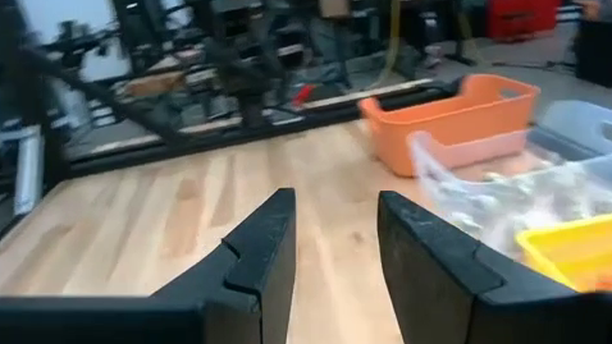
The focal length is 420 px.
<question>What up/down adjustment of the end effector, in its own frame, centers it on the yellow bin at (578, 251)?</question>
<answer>down 11.8 cm</answer>
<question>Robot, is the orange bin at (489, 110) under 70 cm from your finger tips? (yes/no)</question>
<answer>yes</answer>
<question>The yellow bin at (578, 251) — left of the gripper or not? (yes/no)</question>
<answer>no</answer>
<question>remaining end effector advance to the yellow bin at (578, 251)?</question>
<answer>15.0 cm</answer>
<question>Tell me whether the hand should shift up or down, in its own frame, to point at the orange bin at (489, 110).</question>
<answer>down</answer>
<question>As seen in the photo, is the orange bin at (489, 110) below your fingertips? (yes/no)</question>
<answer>no</answer>
